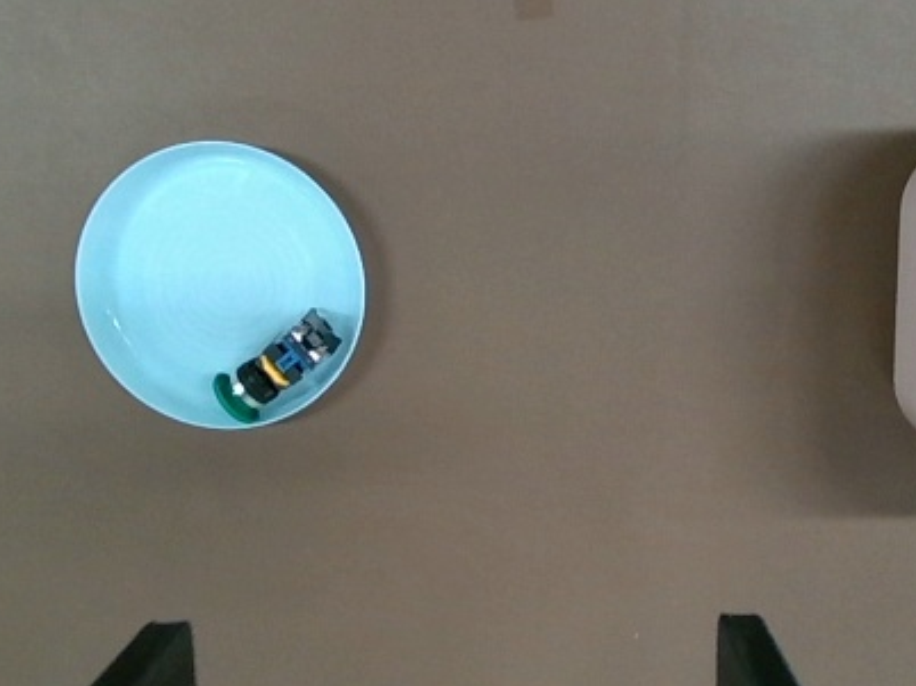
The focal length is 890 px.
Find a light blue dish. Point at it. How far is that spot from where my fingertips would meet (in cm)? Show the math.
Where the fingertips would meet: pixel (462, 632), depth ≈ 16.4 cm
Light blue dish: pixel (215, 242), depth ≈ 56.6 cm
Ahead = object depth − fingertip depth = 56.6 − 16.4 = 40.2 cm
Right of the fingertips ≈ -18.4 cm
Down from the fingertips ≈ -9.8 cm
Straight-line distance = √(ahead² + right² + down²) = √(40.2² + (-18.4)² + (-9.8)²) = 45.3 cm
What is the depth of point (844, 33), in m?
0.539
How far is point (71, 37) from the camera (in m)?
0.547
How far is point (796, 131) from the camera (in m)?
0.549
